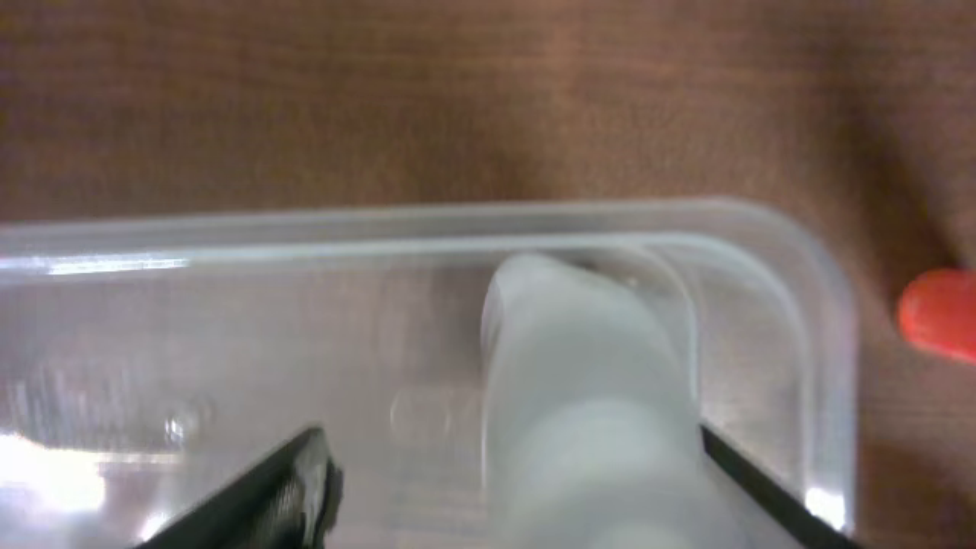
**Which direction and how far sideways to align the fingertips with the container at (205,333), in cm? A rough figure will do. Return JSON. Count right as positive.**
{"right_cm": -10}

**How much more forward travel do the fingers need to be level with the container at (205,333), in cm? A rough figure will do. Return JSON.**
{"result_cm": 7}

